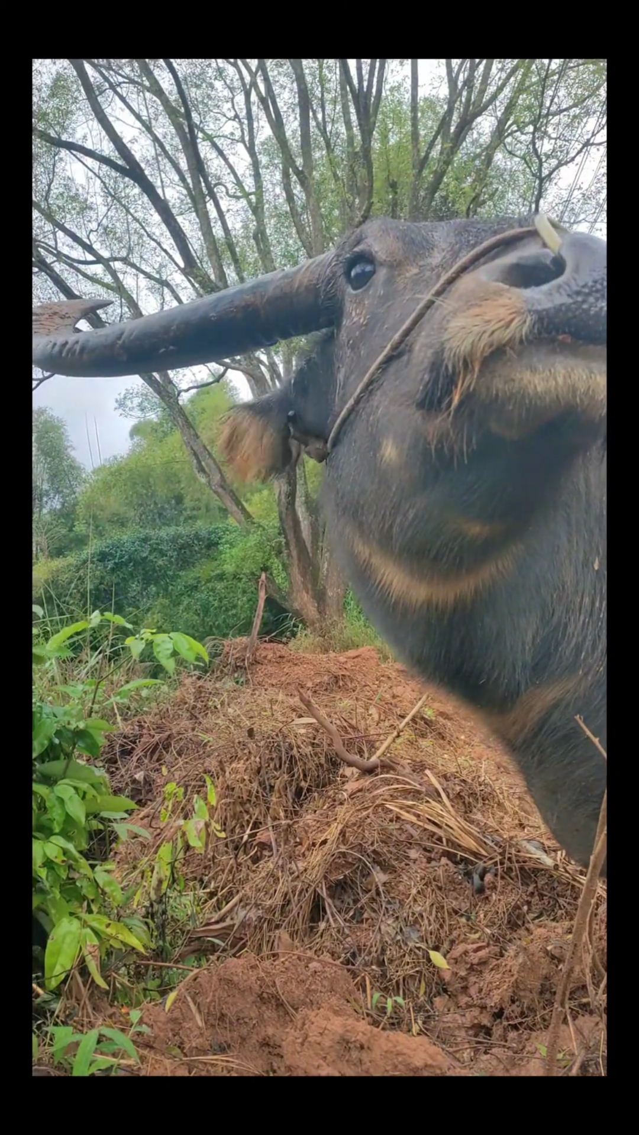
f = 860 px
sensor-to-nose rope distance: 4 ft
